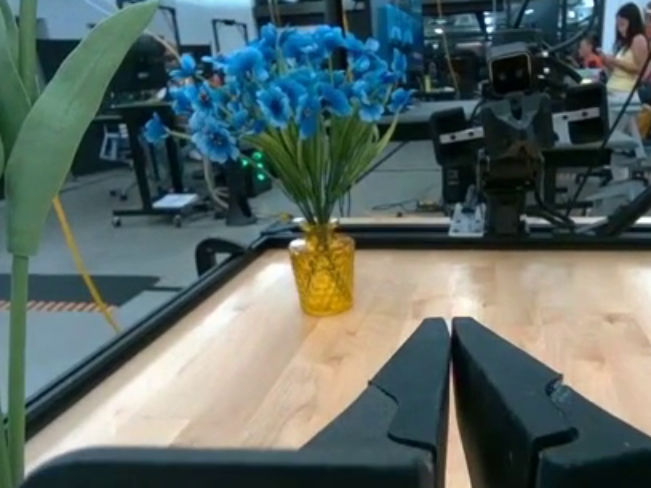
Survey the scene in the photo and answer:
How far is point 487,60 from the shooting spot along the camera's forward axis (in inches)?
22.46

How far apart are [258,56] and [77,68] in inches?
11.22

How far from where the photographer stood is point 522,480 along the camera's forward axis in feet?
0.20

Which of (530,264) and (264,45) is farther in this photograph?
(530,264)

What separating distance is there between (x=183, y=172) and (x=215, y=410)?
4735mm

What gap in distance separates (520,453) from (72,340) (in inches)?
110.39

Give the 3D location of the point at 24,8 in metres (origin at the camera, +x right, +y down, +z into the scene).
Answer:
(-0.098, -0.078, 0.189)

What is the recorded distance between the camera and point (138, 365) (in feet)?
1.67

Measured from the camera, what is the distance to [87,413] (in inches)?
17.40

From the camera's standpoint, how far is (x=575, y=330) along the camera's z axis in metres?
0.48

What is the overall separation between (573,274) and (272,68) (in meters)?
0.43

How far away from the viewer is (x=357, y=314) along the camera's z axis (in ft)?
1.86

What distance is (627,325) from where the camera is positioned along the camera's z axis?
47.4 centimetres

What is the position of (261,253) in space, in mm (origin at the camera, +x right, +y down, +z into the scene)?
(-92, 15, 799)

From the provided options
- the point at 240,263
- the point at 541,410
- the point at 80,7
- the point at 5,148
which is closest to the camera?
the point at 541,410

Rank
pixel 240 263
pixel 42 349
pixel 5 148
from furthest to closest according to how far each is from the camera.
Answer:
1. pixel 42 349
2. pixel 240 263
3. pixel 5 148

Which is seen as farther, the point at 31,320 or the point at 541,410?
the point at 31,320

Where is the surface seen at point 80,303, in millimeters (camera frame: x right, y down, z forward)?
(-1305, 323, 2997)

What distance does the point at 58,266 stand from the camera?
366.1 centimetres

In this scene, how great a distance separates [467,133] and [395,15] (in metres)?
1.00

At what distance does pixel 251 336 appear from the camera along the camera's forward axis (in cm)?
54.2

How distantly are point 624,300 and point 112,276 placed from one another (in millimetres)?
3284
